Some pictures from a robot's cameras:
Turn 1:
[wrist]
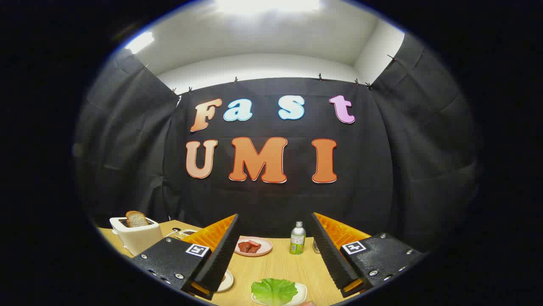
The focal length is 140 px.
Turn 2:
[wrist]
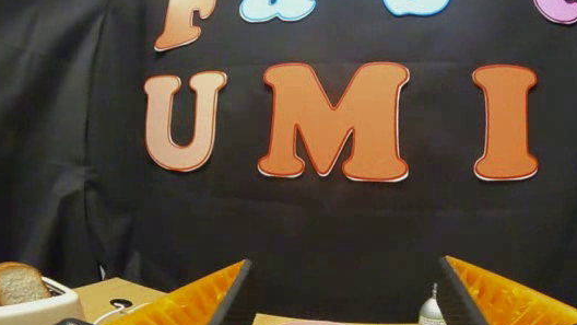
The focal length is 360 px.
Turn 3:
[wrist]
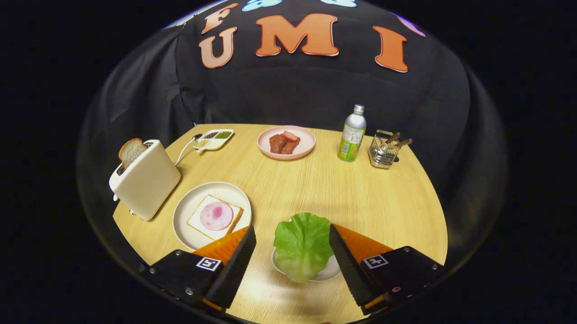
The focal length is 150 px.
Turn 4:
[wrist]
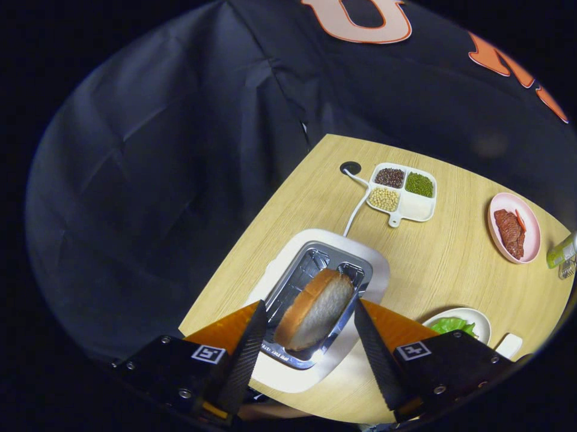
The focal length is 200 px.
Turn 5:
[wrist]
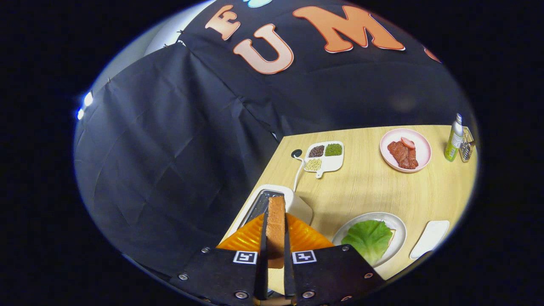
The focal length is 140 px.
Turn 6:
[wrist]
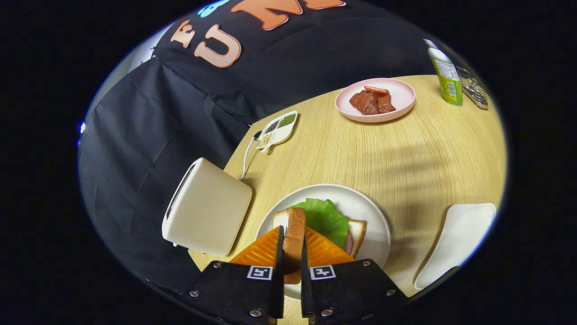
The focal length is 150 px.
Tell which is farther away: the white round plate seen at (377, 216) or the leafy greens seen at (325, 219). The leafy greens lies farther out.
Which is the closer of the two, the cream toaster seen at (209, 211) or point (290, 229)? Pretty sure it's point (290, 229).
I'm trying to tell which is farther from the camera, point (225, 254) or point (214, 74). It's point (214, 74).
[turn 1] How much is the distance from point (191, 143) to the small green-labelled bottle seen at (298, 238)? That's roughly 104.6 cm.
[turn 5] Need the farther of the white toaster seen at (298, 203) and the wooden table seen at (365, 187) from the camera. Probably the wooden table.
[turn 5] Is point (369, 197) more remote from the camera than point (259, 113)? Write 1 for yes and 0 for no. 0
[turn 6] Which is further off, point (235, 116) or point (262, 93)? That would be point (235, 116).
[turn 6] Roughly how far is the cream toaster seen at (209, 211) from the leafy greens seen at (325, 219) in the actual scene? Roughly 21.7 cm in a straight line.
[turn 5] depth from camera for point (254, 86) Close to 74.7 cm.
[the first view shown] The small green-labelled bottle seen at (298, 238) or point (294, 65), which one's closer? the small green-labelled bottle seen at (298, 238)
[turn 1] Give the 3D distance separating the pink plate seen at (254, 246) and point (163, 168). The distance is about 107.4 cm.
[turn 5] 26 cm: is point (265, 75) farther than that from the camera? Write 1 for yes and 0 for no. 1
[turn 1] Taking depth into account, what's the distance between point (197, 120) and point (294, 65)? I'd say 126.1 cm.
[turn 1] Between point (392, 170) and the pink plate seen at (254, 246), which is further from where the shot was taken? point (392, 170)
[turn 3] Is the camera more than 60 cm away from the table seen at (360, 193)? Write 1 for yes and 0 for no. 0
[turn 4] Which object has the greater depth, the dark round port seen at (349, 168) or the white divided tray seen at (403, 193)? The dark round port is more distant.
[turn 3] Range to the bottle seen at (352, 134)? 35.0 cm from the camera.
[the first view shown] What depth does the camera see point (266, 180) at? Approximately 82.1 cm.
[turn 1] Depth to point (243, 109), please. I'd say 100.1 cm.
